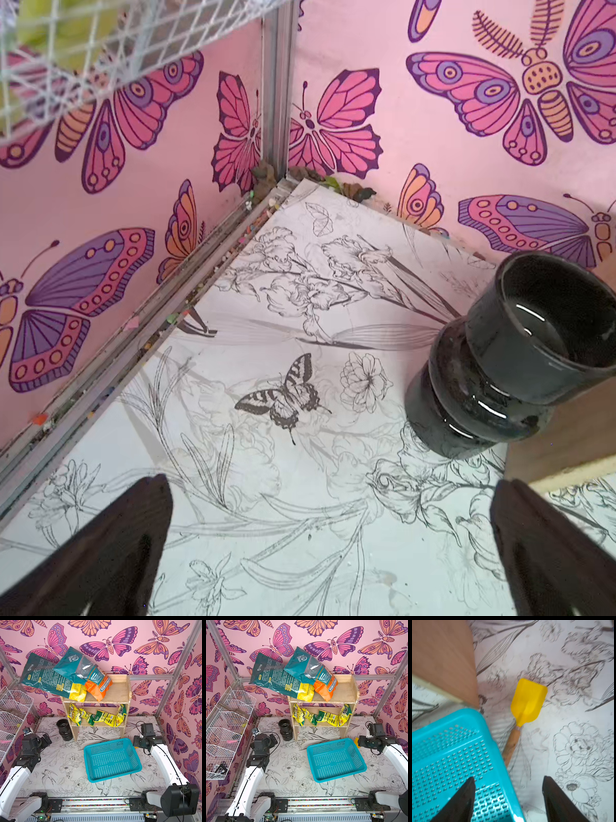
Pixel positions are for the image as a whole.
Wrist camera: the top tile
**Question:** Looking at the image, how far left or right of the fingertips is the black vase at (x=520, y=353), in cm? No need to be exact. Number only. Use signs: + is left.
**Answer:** -11

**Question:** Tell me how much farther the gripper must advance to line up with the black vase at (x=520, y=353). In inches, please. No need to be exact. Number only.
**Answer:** 4

